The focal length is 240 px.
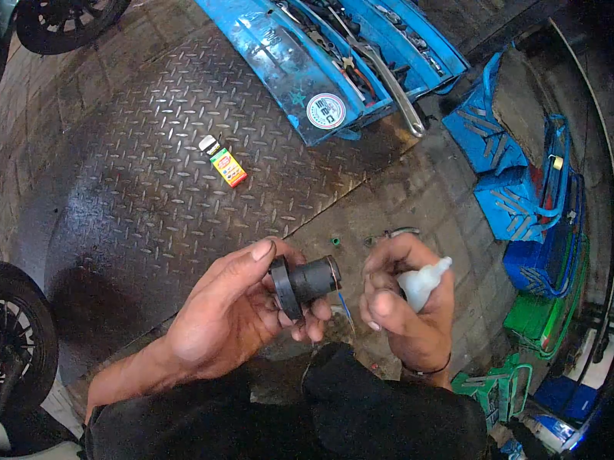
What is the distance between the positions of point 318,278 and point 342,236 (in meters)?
0.375

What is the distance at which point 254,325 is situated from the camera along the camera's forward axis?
0.605 feet

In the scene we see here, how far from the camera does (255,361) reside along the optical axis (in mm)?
493

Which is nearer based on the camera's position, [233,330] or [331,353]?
[233,330]

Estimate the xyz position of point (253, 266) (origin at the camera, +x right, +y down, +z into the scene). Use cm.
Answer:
(-3.3, 2.3, 14.4)

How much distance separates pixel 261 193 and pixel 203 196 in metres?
0.127

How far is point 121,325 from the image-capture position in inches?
16.33

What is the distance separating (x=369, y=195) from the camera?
0.537 m

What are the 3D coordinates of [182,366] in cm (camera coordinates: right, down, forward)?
(-9.3, 10.6, 14.2)

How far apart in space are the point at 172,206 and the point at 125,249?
6.35 inches

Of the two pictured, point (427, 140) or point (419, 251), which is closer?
point (419, 251)

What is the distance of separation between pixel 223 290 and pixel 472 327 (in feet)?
2.772

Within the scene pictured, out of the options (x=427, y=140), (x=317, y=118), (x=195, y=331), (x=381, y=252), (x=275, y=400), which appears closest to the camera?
(x=195, y=331)

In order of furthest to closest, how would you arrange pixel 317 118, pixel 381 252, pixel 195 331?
pixel 317 118
pixel 381 252
pixel 195 331

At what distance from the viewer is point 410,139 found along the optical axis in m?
0.553

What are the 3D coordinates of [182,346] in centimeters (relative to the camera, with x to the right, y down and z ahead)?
(-8.6, 8.4, 13.6)

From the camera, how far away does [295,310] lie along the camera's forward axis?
155 mm

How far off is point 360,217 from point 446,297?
37.8cm

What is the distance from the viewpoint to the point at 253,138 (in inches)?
18.94

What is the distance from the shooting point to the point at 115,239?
425 mm

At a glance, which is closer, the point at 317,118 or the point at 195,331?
the point at 195,331

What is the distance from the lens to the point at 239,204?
0.480 meters

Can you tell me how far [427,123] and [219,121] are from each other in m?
0.557
